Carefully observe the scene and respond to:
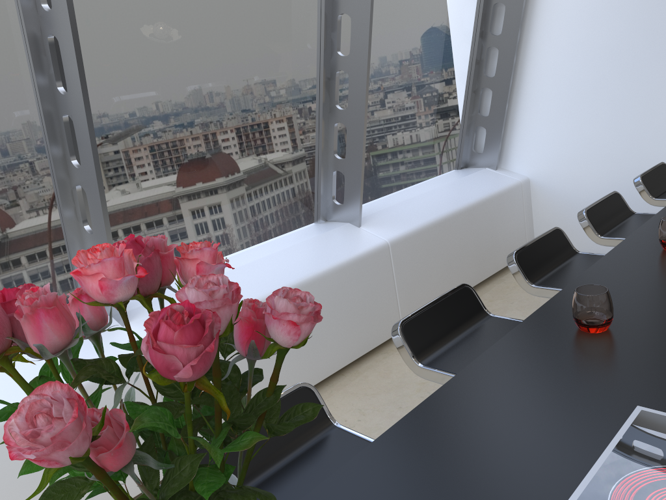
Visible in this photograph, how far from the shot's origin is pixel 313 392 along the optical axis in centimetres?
147

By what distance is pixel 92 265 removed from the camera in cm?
51

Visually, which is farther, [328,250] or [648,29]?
[648,29]

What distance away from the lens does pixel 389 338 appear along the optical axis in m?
3.47

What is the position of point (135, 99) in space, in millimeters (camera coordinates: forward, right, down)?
(2562, -877, -669)

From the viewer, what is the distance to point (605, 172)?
4012mm

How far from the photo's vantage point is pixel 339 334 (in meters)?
3.18

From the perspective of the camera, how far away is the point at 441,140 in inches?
173

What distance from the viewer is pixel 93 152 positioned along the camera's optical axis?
7.20ft

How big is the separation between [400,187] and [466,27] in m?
1.23

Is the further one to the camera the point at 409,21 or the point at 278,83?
the point at 409,21

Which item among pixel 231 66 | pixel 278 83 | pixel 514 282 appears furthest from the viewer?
pixel 514 282

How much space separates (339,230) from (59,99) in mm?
1724

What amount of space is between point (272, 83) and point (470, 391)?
7.35 ft

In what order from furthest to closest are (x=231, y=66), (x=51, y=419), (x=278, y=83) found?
(x=278, y=83) → (x=231, y=66) → (x=51, y=419)

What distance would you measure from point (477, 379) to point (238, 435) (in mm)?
837

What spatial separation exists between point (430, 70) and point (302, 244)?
5.36 ft

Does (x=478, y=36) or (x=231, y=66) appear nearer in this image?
(x=231, y=66)

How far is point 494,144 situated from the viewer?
446 cm

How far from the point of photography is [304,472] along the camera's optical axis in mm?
1296

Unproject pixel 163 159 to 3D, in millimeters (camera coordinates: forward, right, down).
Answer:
(2767, -813, -432)

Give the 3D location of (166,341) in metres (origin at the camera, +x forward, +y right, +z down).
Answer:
(0.45, -0.13, 0.07)

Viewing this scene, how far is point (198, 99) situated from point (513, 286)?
8.25ft
